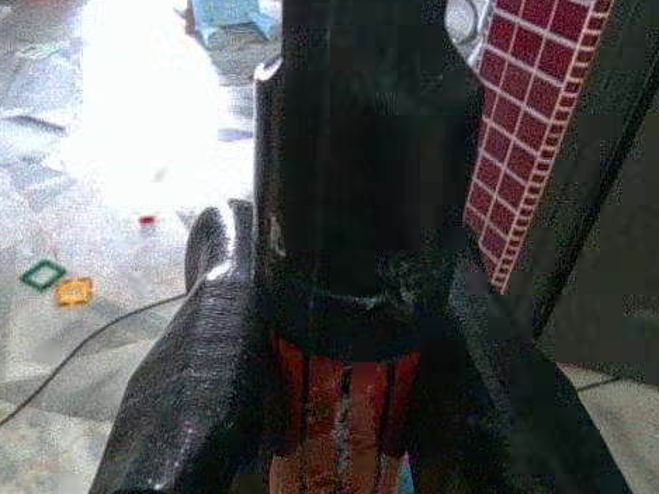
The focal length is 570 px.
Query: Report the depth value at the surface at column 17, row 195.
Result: 129.7 centimeters
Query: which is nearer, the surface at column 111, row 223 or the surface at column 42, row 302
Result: The surface at column 42, row 302
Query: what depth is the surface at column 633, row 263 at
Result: 89.9 centimeters
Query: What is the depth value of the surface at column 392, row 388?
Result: 6.8 centimeters
